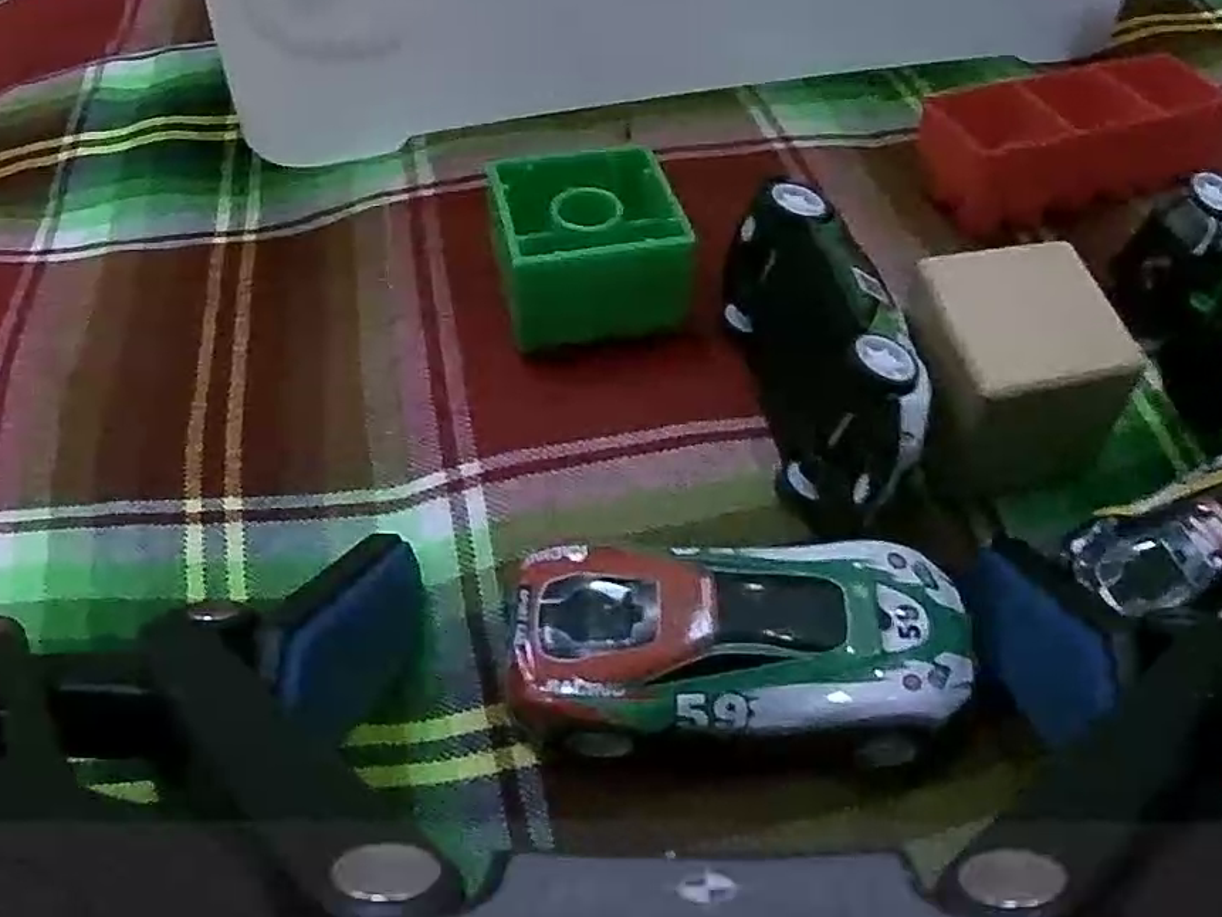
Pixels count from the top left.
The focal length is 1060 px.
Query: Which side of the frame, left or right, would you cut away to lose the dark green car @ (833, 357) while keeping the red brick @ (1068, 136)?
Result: left
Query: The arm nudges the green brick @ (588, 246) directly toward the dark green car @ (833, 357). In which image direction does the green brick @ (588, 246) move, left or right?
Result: right
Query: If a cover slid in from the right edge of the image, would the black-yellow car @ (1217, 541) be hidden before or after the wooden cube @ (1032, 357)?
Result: before
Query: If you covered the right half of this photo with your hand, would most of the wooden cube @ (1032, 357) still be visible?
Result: no
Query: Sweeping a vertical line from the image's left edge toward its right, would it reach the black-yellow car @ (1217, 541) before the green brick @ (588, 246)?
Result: no
